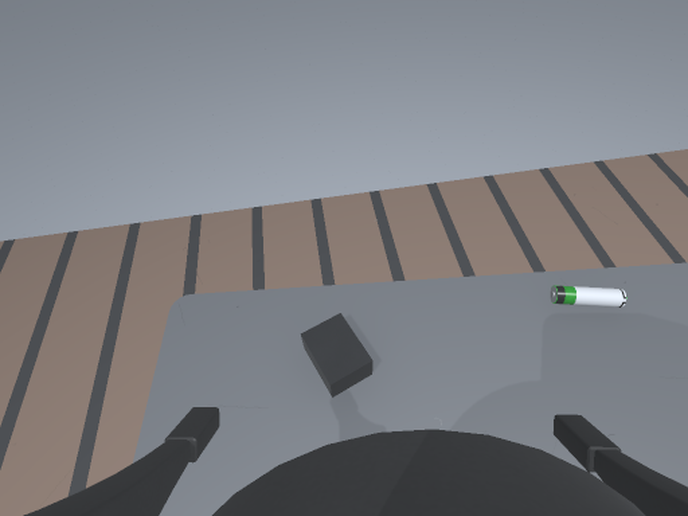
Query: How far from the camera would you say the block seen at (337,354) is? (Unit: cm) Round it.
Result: 28 cm
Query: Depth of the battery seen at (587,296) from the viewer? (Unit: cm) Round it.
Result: 31 cm
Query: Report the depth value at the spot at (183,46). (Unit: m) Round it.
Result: 1.98 m
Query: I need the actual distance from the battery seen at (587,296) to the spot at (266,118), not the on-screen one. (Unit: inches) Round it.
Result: 58 in
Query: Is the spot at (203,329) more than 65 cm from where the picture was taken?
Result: No
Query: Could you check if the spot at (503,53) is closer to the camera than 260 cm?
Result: Yes
